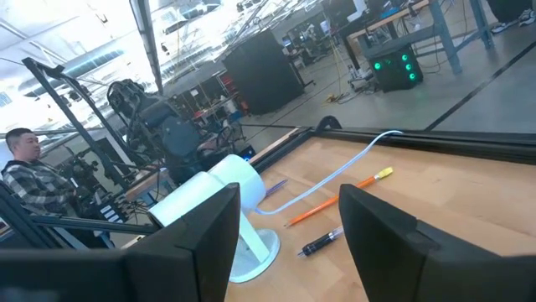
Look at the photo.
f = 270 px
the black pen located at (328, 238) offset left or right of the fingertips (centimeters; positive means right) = 7
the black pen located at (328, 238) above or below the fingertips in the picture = below
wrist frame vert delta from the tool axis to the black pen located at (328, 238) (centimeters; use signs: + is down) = 19
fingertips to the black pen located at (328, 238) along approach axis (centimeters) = 21
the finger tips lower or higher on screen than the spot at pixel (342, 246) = higher
